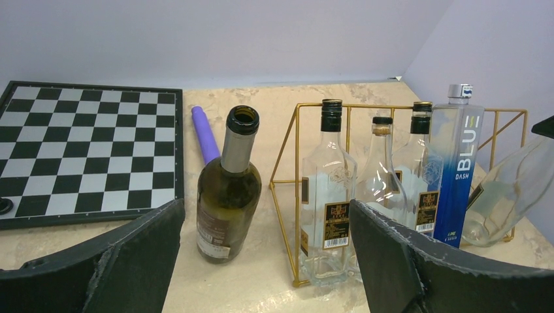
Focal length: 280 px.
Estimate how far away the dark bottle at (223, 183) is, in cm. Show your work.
Real span ≈ 7.0 cm
Edges: (198, 183), (261, 185)
Span in pixels = √((261 − 198)² + (185 − 183)²) = 63 px
Depth = focal length × real span ÷ span in pixels = 280 × 7.0 ÷ 63 = 31.1 cm
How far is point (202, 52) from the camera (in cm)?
64.5
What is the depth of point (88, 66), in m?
0.578
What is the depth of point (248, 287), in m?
0.430
